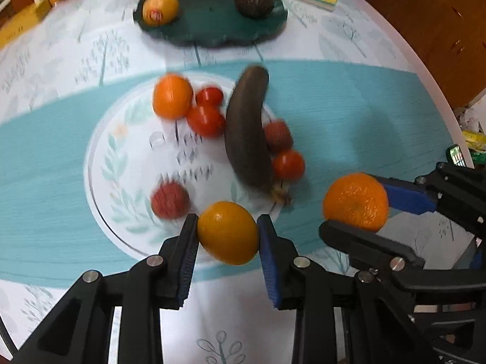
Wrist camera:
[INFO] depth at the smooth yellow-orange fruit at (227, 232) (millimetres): 103
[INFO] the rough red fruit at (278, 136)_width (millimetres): 23
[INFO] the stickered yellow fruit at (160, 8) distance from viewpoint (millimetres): 231
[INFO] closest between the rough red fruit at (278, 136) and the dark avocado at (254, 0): rough red fruit
